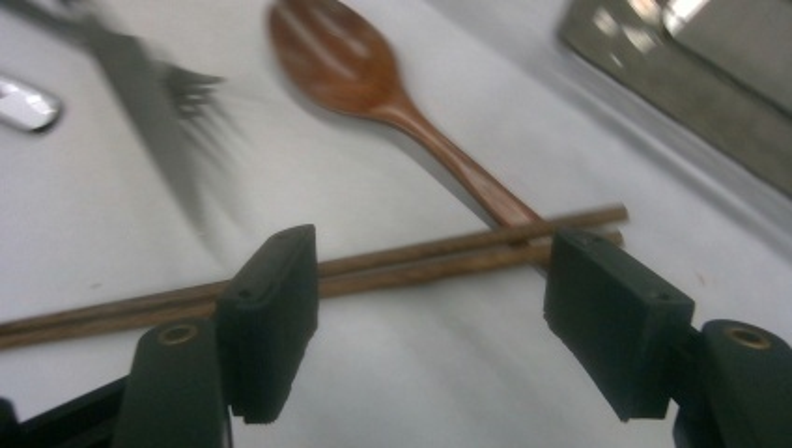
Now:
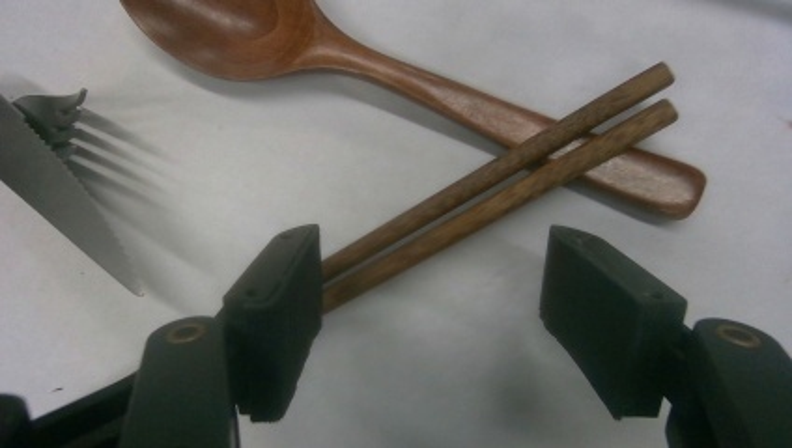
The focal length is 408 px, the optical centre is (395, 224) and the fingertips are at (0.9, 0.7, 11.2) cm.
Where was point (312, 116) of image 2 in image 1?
[369, 153]
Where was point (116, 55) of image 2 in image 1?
[241, 56]
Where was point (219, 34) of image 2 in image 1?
[324, 71]
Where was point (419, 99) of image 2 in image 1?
[451, 169]
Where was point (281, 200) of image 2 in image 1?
[323, 204]
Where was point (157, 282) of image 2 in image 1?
[210, 229]
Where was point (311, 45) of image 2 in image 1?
[386, 104]
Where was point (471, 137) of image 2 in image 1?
[478, 208]
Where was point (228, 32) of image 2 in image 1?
[331, 72]
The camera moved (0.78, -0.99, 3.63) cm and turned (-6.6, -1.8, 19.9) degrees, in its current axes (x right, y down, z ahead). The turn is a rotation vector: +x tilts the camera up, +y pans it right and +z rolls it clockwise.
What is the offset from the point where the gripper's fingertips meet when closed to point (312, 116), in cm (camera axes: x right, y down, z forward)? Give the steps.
In image 1: (369, 153)
Lens distortion: small
With the camera's turn undone = (369, 153) rotated by (6.6, 1.8, -19.9) degrees = (350, 116)
Shift in x = 350 - 312 = 38 px
Pixels from centre = 350 - 395 = -45 px
Depth = (focal length * move right - pixels from centre * move ahead) / shift = (408 * 0.78 - (-45) * 3.63) / 38 = (318.24 - (-163.35)) / 38 = 481.59 / 38 = 12.7 cm
Right of the camera = (x - centre x) * depth / focal length = (312 - 395) * 12.7 / 408 = -2.6 cm
Down from the camera = (y - centre y) * depth / focal length = (116 - 224) * 12.7 / 408 = -3.4 cm
Offset = (right, down, depth) - fingertips = (-2.6, -3.4, 12.7) - (0.9, 0.7, 11.2) = (-3.5, -4.1, 1.5) cm
Would the fingertips close on that exact spot? no
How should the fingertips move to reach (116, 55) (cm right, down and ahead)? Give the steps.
In image 1: (241, 56)
Lens distortion: small
With the camera's turn undone = (241, 56) rotated by (6.6, 1.8, -19.9) degrees = (191, 66)
Shift in x = 191 - 116 = 75 px
Pixels from centre = 191 - 395 = -204 px
Depth = (focal length * move right - pixels from centre * move ahead) / shift = (408 * 0.78 - (-204) * 3.63) / 75 = (318.24 - (-740.52)) / 75 = 1058.76 / 75 = 14.1 cm
Right of the camera ~ -9.8 cm
Down from the camera ~ -5.9 cm
Offset = (right, down, depth) - fingertips = (-9.8, -5.9, 14.1) - (0.9, 0.7, 11.2) = (-10.7, -6.6, 2.9) cm
Would the fingertips close on that exact spot? no
